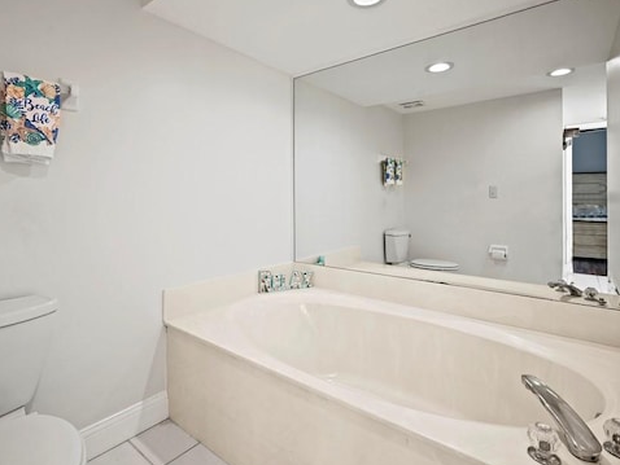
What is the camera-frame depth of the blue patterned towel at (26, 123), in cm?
131.6
